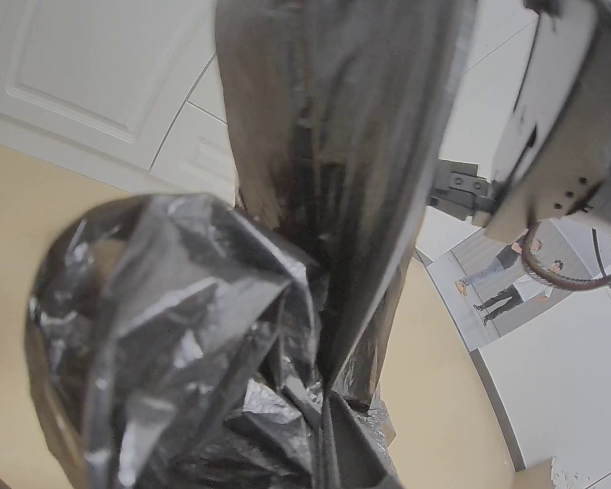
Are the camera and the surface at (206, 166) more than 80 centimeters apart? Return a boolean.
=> False
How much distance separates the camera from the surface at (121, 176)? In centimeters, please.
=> Roughly 47.8 centimeters.
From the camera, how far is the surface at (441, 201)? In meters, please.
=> Roughly 0.111 meters from the viewpoint.
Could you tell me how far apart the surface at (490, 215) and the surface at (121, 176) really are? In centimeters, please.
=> About 63.9 centimeters.
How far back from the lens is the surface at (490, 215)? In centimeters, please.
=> The depth is 9.1 centimeters.
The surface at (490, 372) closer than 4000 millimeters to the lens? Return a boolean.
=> True
